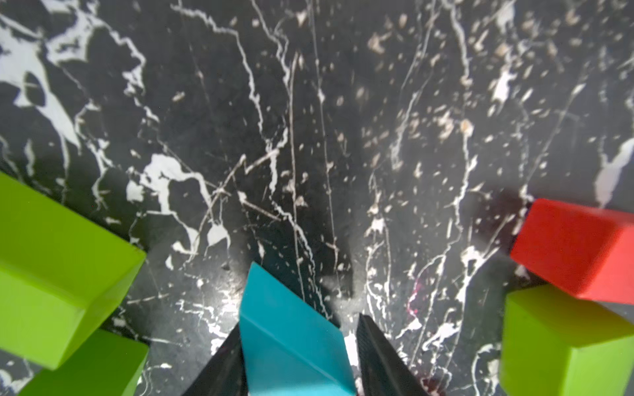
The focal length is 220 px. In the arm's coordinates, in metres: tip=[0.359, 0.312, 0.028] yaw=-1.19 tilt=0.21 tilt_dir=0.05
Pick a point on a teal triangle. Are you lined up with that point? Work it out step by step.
Teal triangle: pixel (291, 343)
Spot straight below the gripper: (311, 326)
Error right in the image ≈ -0.008 m
Error up in the image ≈ 0.010 m, after correcting for the viewing angle (in raw pixels, the point is below the landing spot)
Image right, in the arm's axes = (cos(yaw), sin(yaw)) = (cos(-1.19), sin(-1.19)) = (0.372, -0.928)
Image up, in the arm's axes = (-sin(yaw), cos(yaw)) = (0.928, 0.372)
Move = error right · image right + error up · image up = -0.008 · (0.372, -0.928) + 0.010 · (0.928, 0.372) = (0.006, 0.011) m
Goal = tip + move = (0.359, 0.312) + (0.006, 0.011) = (0.365, 0.323) m
Length of the move = √(0.006² + 0.011²) = 0.013 m
Lined up (within 0.02 m)? 0.013 < 0.02, so yes
